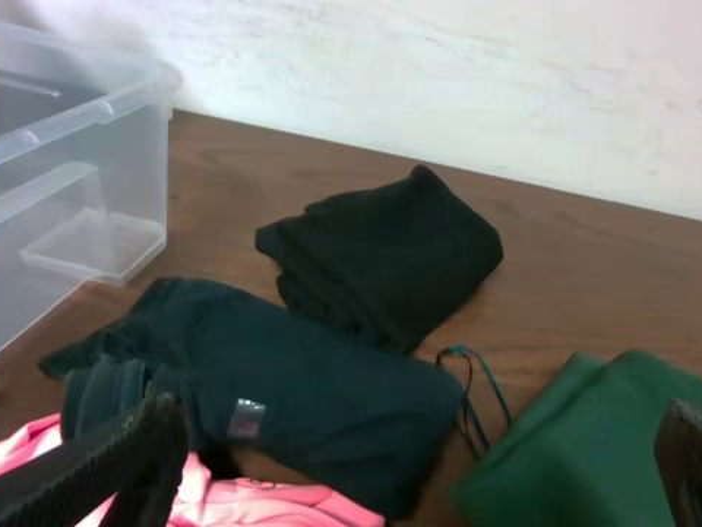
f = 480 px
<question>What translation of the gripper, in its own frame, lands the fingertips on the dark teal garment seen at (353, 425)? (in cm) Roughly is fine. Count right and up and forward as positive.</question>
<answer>-3, -10, 11</answer>
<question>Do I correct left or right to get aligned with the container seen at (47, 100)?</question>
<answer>left</answer>
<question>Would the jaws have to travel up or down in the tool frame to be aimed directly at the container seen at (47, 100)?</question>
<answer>up</answer>
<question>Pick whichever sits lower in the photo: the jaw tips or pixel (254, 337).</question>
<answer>The jaw tips.</answer>
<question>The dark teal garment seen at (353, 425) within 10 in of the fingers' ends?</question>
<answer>Yes.</answer>
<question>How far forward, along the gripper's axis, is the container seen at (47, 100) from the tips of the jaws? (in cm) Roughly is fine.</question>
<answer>28</answer>
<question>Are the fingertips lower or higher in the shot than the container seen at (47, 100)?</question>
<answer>Lower.</answer>
